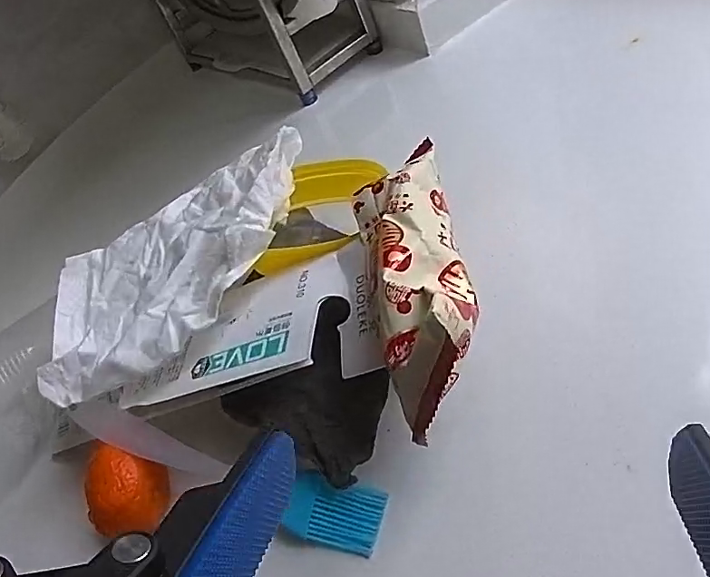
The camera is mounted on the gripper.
Input: How far from the camera would you say the surface at (181, 351) is?
[A] 21.6 centimeters
[B] 10.0 centimeters
[C] 46.7 centimeters
Output: [A]
Input: Let me know the depth of the surface at (586, 255).
[A] 12.9 centimeters
[B] 7.1 centimeters
[C] 23.5 centimeters
Output: [C]
Input: How much distance separates the camera from the surface at (25, 200)?
[A] 47.6 centimeters
[B] 23.6 centimeters
Output: [A]
Input: the depth at the surface at (252, 99)?
[A] 43.8 centimeters
[B] 23.5 centimeters
Output: [A]
Input: Find the distance between the surface at (26, 175) and the camera.
[A] 47.0 centimeters
[B] 5.2 centimeters
[C] 10.8 centimeters
[D] 22.5 centimeters
Output: [A]
Input: Nearer to camera: the surface at (433, 44), or the surface at (188, 253)?
[A] the surface at (433, 44)
[B] the surface at (188, 253)
Output: [B]
Input: Taking depth into account, what's the distance between the surface at (188, 253) and the surface at (25, 200)?
[A] 76.8 centimeters
[B] 35.8 centimeters
Output: [B]
